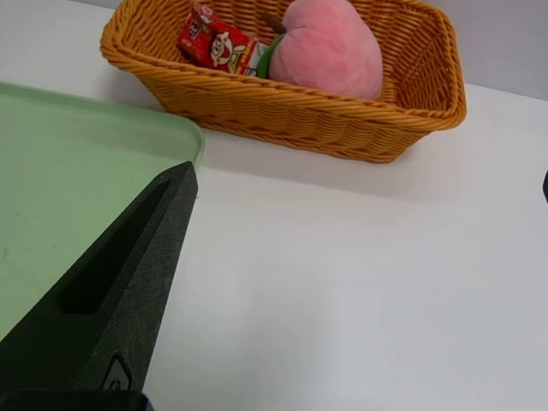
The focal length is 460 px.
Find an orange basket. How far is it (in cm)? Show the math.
Position in the image: (262, 109)
Opposite edges: (112, 17), (464, 99)
Size in the image = √((464 − 112)² + (99 − 17)²) = 361 px
Actual size ≈ 29.0 cm
Depth = focal length × actual size ÷ size in the image = 460 × 29.0 ÷ 361 = 37.0 cm
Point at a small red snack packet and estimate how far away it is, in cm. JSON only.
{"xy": [225, 50], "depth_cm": 41.2}
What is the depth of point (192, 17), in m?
0.433
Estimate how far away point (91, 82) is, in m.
0.429
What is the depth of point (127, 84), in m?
0.437
